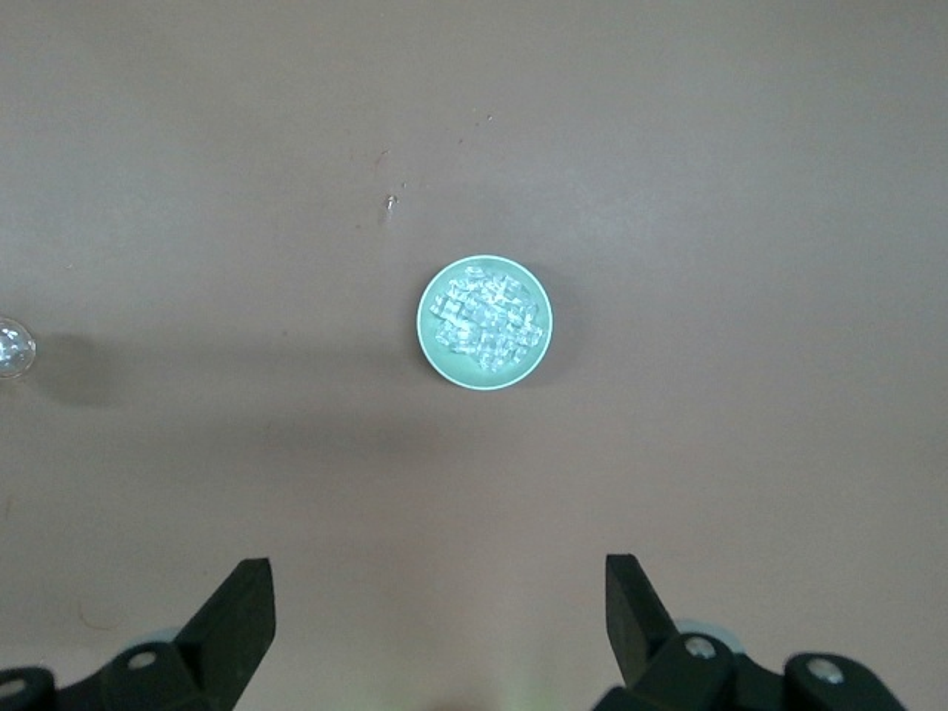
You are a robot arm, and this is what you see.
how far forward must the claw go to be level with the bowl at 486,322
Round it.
about 44 centimeters
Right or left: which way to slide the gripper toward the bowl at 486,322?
right
